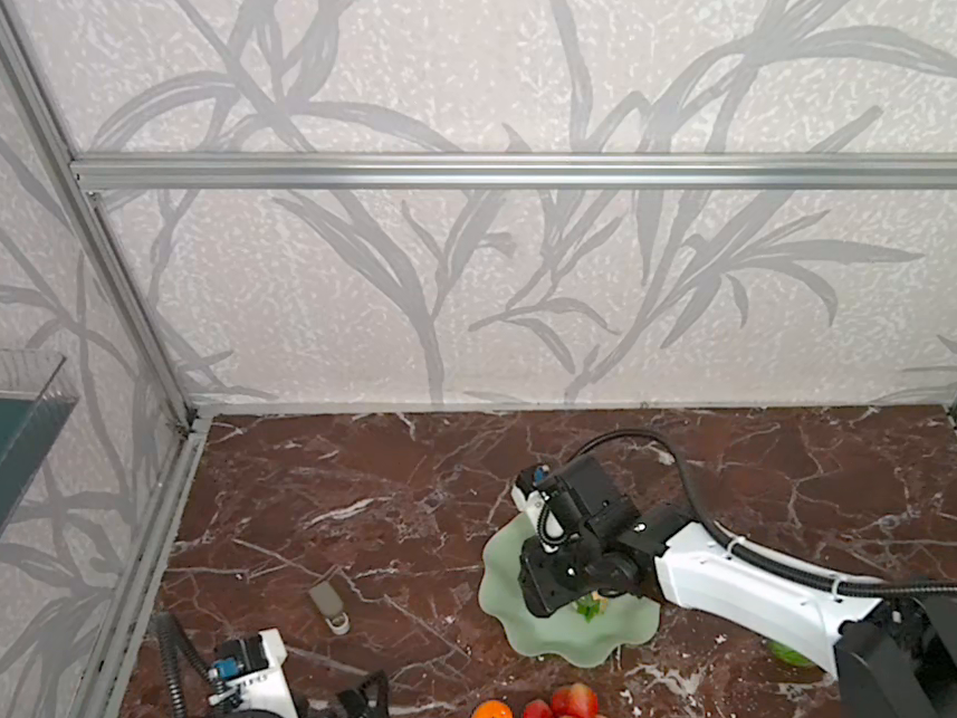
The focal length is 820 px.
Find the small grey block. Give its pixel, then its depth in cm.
(329, 604), 98.6 cm
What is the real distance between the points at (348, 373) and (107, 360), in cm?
31.9
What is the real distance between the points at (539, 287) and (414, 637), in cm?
49.4
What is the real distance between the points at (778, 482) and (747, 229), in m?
0.348
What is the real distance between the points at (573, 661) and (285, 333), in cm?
63.1
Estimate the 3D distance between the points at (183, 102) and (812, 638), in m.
0.865
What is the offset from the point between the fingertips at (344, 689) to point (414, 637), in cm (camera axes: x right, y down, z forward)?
3.1, -0.5, 23.4
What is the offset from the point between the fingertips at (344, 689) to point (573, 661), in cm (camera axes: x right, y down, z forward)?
22.0, 0.5, 14.2
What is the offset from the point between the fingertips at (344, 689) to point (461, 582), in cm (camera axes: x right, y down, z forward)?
8.3, -6.5, 28.4
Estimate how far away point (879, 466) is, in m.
1.181
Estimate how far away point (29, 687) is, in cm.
91.6
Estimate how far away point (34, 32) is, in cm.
85.5
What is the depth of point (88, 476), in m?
1.042
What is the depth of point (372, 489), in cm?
114.9
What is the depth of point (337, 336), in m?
1.175
